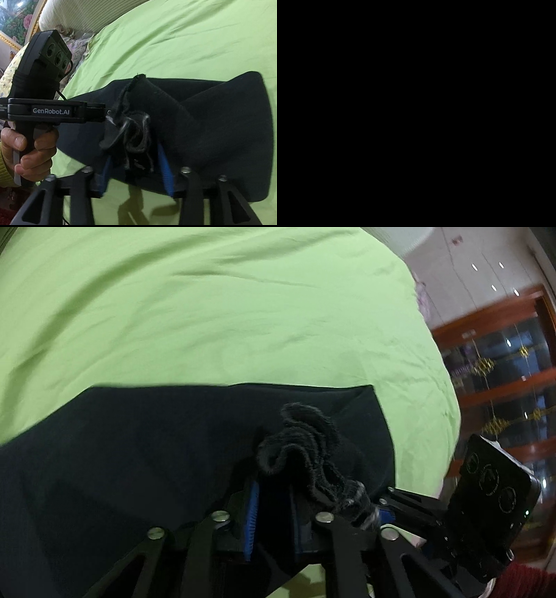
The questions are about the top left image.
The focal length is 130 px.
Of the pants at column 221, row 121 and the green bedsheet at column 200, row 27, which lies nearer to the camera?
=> The pants.
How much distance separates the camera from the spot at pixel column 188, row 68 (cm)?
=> About 16.1 cm.
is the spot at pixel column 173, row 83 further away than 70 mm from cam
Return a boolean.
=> True
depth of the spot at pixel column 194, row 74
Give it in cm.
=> About 15.2 cm.
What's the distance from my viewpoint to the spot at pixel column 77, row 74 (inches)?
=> About 16.3 in.
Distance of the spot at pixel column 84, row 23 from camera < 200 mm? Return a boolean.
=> False
